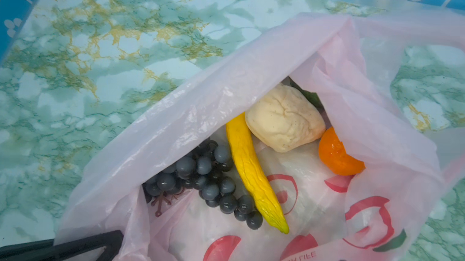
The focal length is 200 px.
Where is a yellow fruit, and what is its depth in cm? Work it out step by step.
Pixel: (254, 177)
Edge pixels: (243, 182), (264, 173)
Size in pixels = sqrt((264 - 243)**2 + (182 - 173)**2) = 23 px
Actual size ~ 2.4 cm
Distance from the camera = focal length * actual size / size in pixels = 200 * 2.4 / 23 = 20.9 cm
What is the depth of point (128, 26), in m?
0.32
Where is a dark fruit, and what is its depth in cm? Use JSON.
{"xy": [254, 219], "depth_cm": 22.2}
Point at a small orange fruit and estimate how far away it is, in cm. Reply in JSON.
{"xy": [343, 164], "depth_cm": 21.6}
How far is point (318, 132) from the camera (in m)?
0.23
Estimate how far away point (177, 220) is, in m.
0.25
